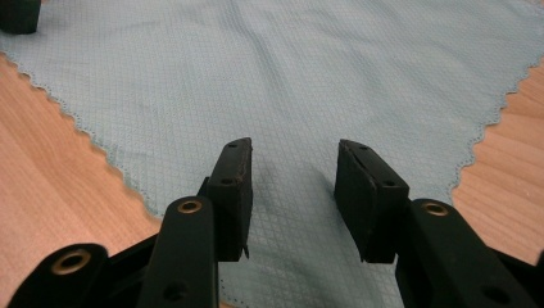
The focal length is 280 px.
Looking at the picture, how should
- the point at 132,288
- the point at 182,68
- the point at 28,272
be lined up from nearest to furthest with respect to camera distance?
the point at 132,288 → the point at 28,272 → the point at 182,68

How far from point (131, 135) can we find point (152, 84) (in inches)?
1.22

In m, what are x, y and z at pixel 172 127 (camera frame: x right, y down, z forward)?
(-0.045, -0.012, 0.125)

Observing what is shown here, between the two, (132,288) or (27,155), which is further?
(27,155)

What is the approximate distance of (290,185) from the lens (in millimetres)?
112

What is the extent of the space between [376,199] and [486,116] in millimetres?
103

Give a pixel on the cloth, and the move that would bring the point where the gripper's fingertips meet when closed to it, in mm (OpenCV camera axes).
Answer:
(321, 71), offset (17, -49, 31)

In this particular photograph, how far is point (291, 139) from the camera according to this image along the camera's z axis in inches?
4.85

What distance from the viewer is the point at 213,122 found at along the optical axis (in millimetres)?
127

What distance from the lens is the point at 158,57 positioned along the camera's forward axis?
5.85 inches

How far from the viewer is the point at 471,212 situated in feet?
0.352

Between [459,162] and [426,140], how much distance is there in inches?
0.62

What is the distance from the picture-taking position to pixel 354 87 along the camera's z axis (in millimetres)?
138

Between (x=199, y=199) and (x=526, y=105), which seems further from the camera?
(x=526, y=105)

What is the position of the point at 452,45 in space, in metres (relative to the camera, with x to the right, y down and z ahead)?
(0.103, -0.061, 0.157)

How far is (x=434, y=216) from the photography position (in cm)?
6.4

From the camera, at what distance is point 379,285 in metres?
0.091

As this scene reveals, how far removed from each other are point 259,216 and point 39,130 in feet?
0.351
